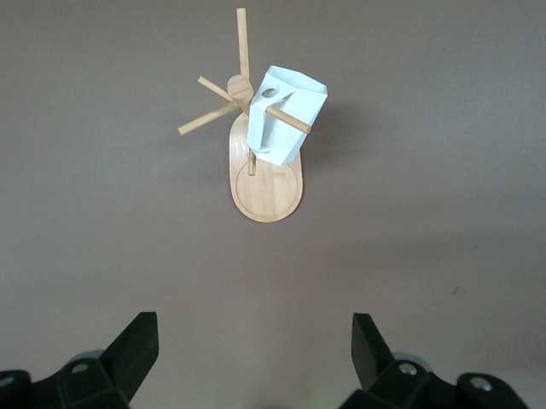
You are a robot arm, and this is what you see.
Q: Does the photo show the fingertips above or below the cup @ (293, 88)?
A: below
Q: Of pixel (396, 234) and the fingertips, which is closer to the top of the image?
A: pixel (396, 234)
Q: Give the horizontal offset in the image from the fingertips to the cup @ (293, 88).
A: 1.1 inches right
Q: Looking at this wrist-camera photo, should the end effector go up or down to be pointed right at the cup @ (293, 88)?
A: up
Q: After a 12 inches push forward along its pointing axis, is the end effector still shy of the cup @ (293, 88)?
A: nope
